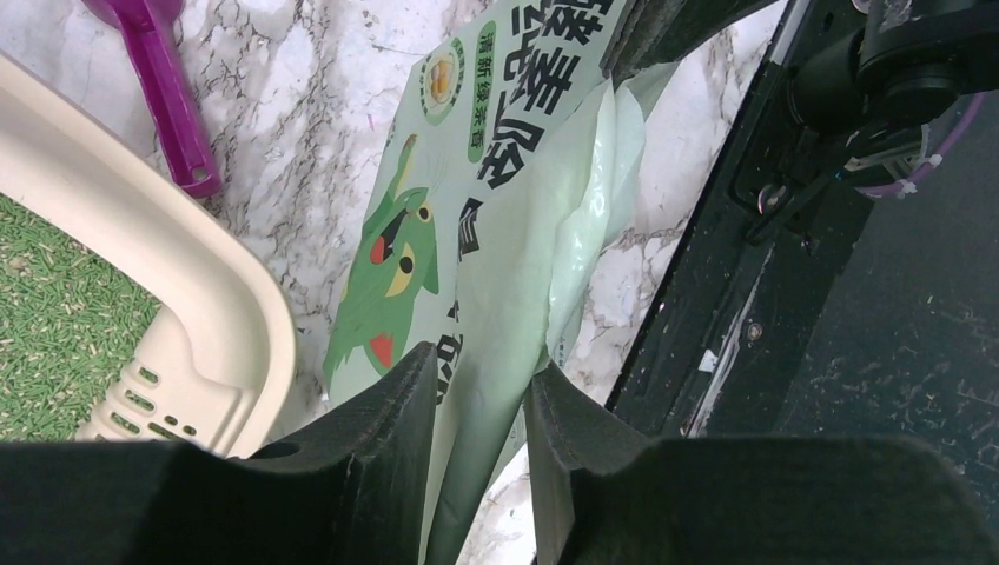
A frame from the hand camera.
The litter box near [199, 393] doesn't move. Which direction in the frame, up or down, does the scoop near [151, 53] have to travel to reach it?
A: down B: up
Answer: A: down
jaws right of the scoop near [151, 53]?
A: Yes B: No
Answer: A: Yes
Determine whether the gripper lies to the right or left of the litter box near [199, 393] in image coordinates.
A: left B: right
Answer: B: right
